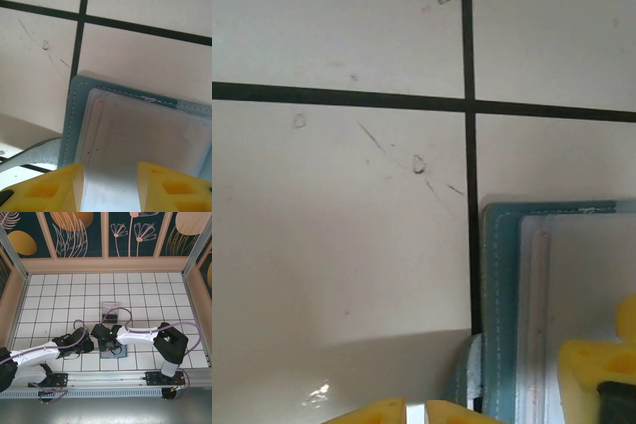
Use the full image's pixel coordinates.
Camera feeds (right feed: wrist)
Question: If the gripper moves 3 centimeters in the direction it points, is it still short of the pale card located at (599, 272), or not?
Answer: yes

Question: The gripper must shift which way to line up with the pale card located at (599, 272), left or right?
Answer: That's right.

